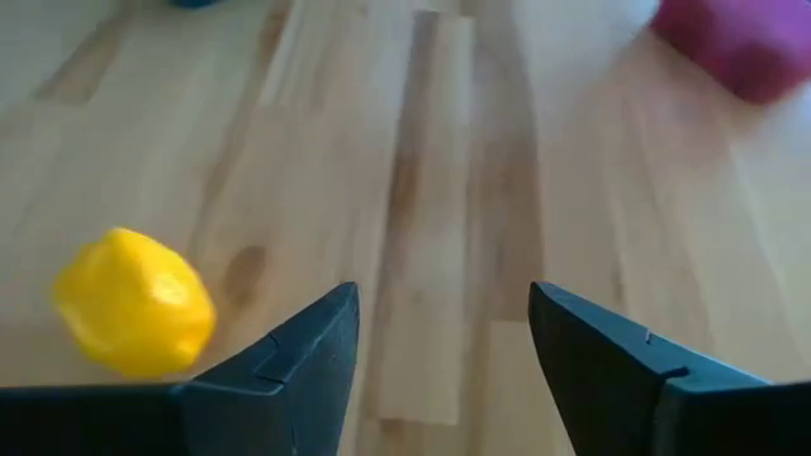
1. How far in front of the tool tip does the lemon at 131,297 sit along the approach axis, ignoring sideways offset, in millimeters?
Estimated 32 millimeters.
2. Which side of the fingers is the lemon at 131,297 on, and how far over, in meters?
Close to 0.111 meters left.
